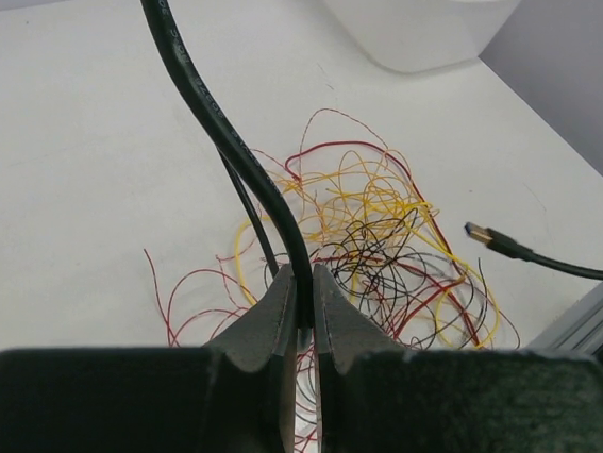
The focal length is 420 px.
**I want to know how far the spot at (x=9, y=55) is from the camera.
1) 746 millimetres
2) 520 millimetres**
2)

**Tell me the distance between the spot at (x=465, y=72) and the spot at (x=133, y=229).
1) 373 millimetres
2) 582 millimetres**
2)

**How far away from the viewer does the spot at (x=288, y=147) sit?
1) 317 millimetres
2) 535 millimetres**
2)

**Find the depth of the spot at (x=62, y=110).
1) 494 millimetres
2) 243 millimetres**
1)

